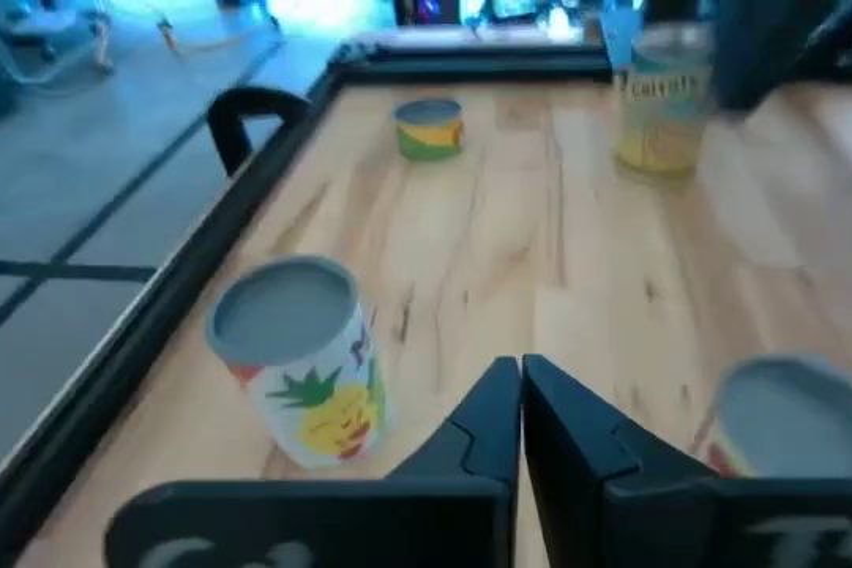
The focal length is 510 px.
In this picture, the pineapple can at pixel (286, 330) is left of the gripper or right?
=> Left, no doubt.
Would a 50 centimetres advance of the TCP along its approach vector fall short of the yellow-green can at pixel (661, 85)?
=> No
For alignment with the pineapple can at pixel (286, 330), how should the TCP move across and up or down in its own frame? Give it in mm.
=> To line the gripper up with the pineapple can at pixel (286, 330) in its own frame, it should move 89 millimetres to the left and 34 millimetres down.
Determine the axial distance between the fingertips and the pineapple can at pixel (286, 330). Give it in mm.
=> About 99 millimetres.
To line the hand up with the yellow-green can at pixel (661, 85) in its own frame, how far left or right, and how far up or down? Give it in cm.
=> Go 12.3 centimetres to the right and 6.8 centimetres up.
